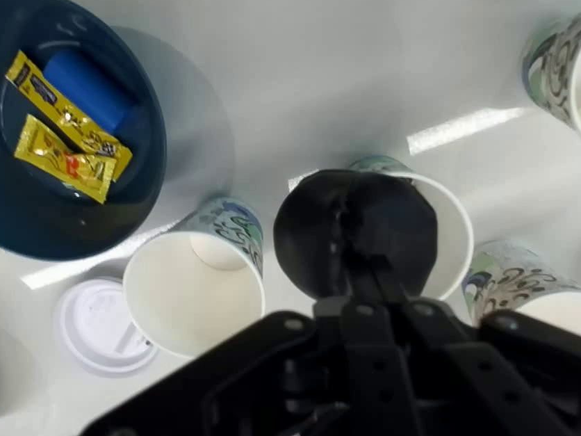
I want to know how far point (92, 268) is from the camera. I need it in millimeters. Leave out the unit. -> 428
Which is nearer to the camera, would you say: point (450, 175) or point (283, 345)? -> point (283, 345)
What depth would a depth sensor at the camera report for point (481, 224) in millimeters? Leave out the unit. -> 398
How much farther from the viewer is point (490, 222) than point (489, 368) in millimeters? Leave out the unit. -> 300
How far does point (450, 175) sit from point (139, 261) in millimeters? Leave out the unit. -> 234
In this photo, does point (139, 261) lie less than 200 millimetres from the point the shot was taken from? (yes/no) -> no
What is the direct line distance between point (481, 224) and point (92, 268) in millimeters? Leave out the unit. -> 319
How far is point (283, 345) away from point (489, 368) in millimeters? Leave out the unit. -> 42
